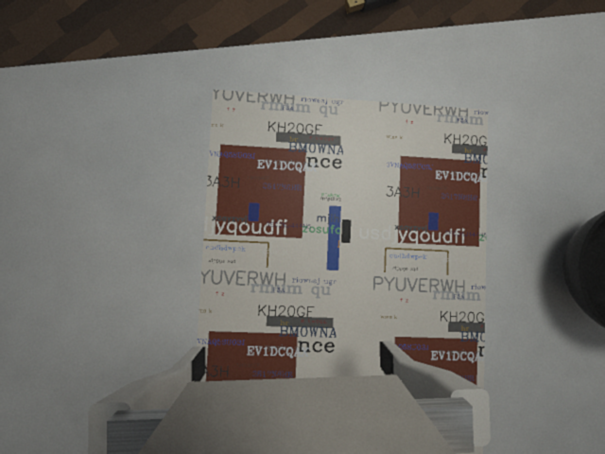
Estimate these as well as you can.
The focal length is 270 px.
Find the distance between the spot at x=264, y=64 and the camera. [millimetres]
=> I'd estimate 203 millimetres.
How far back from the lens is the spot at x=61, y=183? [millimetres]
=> Looks like 191 millimetres.
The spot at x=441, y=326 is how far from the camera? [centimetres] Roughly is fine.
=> It's 20 centimetres away.
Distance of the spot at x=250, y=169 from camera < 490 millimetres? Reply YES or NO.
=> YES
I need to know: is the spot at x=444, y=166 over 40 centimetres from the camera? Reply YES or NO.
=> NO
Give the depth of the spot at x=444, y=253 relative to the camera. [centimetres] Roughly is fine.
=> That's 20 centimetres.
